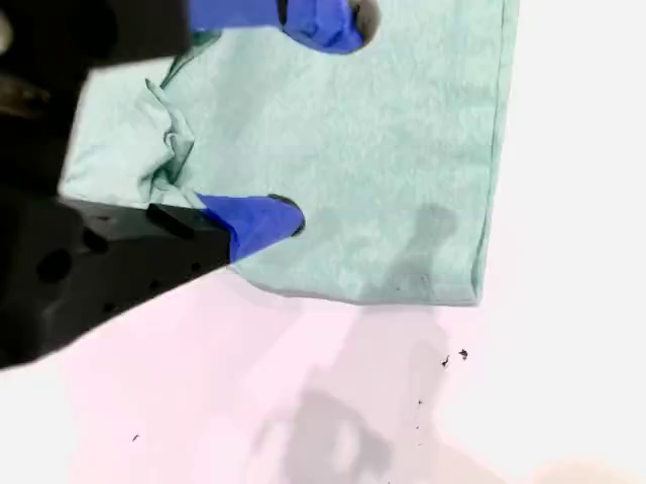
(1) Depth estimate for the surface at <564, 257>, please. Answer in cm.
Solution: 11.5 centimeters
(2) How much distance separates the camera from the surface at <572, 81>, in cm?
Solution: 11.9 centimeters
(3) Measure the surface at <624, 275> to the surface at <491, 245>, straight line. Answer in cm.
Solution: 3.6 centimeters
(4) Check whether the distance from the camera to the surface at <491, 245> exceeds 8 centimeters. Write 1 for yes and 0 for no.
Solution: 1
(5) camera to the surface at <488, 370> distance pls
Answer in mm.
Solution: 124 millimeters
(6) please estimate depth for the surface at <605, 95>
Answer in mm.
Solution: 114 millimeters
